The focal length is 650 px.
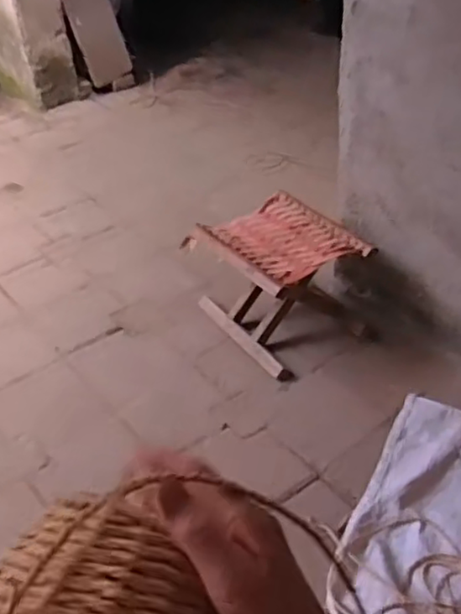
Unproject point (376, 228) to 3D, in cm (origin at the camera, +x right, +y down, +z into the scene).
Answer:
(32.4, -17.4, 143.2)

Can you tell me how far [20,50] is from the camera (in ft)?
8.71

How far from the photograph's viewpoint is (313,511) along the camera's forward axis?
112.2cm

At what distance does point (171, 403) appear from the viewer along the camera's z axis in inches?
52.76

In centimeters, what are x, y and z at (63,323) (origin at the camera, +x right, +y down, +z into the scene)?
(-40.4, 4.0, 158.8)

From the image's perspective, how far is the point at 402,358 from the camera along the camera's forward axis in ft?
4.66

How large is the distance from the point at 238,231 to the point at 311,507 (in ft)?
2.02

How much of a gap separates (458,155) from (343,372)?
1.659 feet

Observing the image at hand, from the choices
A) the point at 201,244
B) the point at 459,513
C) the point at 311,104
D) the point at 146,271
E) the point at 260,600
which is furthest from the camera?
the point at 311,104

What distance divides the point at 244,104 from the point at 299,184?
2.697 feet

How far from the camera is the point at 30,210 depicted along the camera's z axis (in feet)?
6.88

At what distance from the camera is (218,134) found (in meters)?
2.63

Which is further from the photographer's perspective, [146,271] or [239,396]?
[146,271]

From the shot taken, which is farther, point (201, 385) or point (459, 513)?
point (201, 385)

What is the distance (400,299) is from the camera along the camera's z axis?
1.49m

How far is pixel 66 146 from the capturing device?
8.088 ft

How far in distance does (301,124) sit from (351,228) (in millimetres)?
1196

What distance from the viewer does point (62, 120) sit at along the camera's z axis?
8.833ft

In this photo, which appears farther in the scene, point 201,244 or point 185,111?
point 185,111

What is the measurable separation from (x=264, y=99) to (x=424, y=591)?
227.8cm

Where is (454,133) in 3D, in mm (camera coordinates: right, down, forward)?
(406, -314, 1171)

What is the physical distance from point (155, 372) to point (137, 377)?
0.136 ft

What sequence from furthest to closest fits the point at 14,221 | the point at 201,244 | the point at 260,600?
1. the point at 14,221
2. the point at 201,244
3. the point at 260,600
